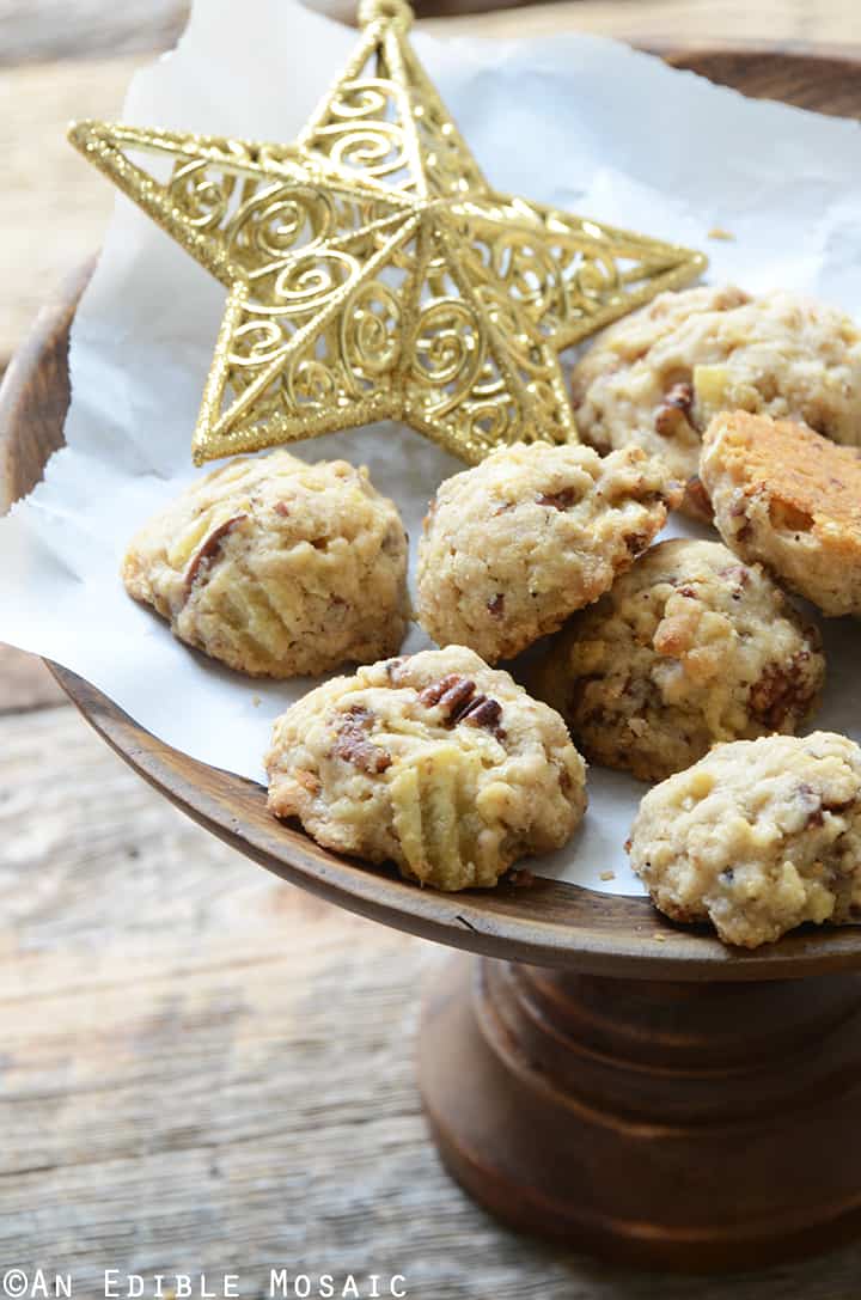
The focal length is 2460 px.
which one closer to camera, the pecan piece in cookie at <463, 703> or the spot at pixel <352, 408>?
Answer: Closer: the pecan piece in cookie at <463, 703>
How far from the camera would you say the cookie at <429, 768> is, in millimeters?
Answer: I'd say 387 mm.
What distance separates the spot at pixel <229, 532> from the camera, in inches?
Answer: The camera is 16.7 in from the spot at pixel <229, 532>.
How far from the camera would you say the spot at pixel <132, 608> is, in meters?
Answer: It's about 0.437 m away.
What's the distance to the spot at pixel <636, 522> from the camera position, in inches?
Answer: Close to 16.0 in.
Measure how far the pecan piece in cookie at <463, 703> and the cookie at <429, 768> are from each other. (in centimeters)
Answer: Somewhere around 1.4 cm.
